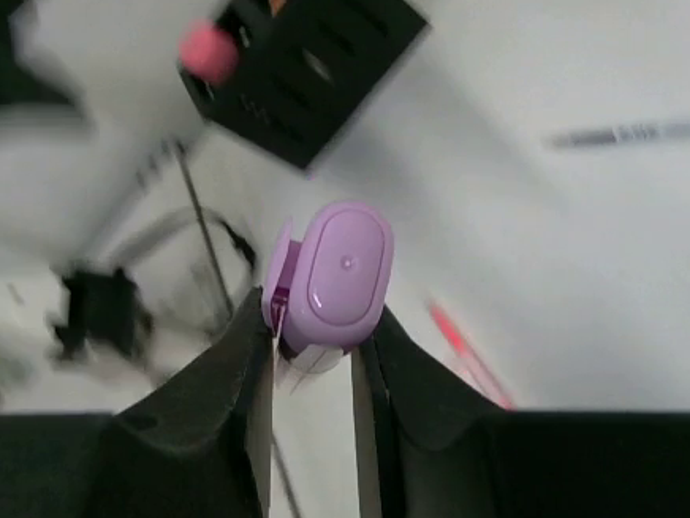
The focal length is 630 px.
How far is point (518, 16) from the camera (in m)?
0.504
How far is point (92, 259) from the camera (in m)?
0.881
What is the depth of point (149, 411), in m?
0.079
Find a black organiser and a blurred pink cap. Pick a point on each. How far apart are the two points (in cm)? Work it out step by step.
Black organiser: at (307, 34), depth ≈ 52.4 cm
Blurred pink cap: at (208, 53), depth ≈ 54.2 cm
Difference in the image plane ≈ 8.8 cm
Depth difference = 54.2 − 52.4 = 1.8 cm
Straight-line distance = √(difference in the image plane² + depth difference²) = √(8.8² + 1.8²) = 9.0 cm
